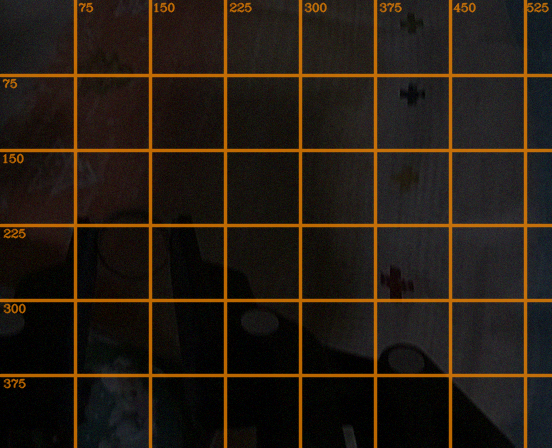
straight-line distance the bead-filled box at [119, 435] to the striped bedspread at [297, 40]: 0.244 m.
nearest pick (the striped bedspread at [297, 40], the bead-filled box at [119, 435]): The bead-filled box.
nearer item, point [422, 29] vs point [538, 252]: Point [538, 252].
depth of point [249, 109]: 0.266 m.
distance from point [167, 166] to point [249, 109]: 0.058 m.
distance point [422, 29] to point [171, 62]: 0.169 m.
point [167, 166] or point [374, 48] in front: Point [167, 166].
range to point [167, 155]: 0.251 m.
